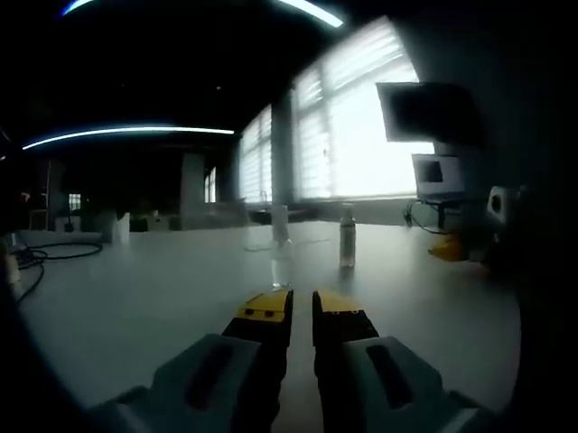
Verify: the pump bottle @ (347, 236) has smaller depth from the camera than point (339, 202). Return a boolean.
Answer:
true
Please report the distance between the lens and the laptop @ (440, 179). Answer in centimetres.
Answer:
81.8 centimetres
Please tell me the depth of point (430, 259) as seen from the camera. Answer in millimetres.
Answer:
329 millimetres
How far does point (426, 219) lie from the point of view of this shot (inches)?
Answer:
42.4 inches
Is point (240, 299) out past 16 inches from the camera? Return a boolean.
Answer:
false
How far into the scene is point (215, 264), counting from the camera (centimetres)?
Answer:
38.1 centimetres
